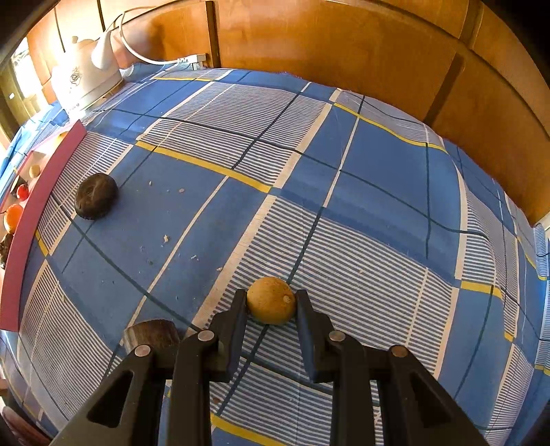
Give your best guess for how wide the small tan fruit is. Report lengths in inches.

1.0

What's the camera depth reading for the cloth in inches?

6.6

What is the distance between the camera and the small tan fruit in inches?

4.1

